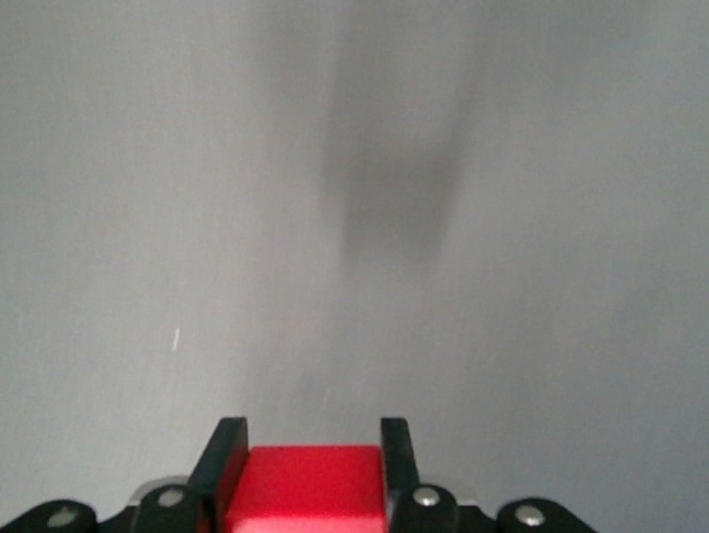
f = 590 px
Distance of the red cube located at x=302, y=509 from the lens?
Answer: approximately 12.7 cm
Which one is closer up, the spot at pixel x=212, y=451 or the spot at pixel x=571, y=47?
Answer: the spot at pixel x=212, y=451
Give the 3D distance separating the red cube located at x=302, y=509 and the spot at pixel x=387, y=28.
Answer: approximately 16.0 cm
